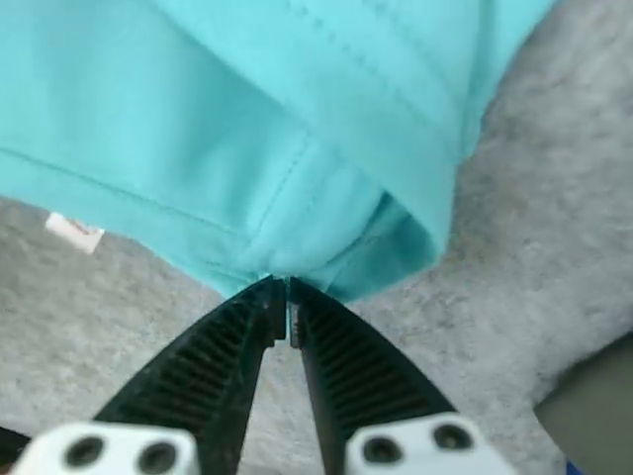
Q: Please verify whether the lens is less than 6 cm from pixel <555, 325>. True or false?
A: False.
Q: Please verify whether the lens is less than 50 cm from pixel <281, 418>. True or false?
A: True.
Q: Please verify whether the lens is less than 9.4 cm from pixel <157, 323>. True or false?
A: False.
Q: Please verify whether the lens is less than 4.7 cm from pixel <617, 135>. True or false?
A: False.
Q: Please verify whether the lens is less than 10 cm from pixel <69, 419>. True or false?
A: False.
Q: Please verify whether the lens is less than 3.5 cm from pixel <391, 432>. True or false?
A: False.
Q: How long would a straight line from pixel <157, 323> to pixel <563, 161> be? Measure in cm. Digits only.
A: 14.2
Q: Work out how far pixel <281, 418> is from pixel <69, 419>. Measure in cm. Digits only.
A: 10.9
